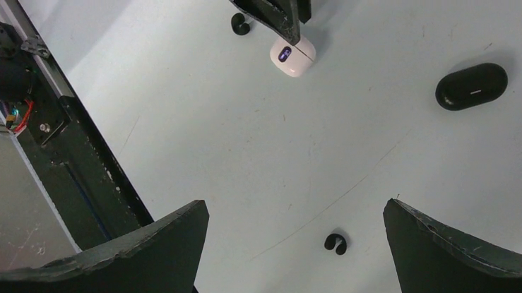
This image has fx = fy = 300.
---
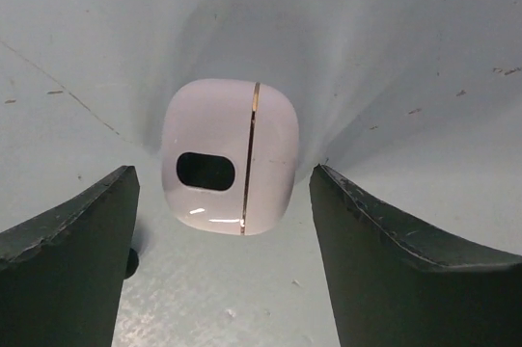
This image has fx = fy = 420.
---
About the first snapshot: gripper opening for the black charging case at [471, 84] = 3.9 cm.
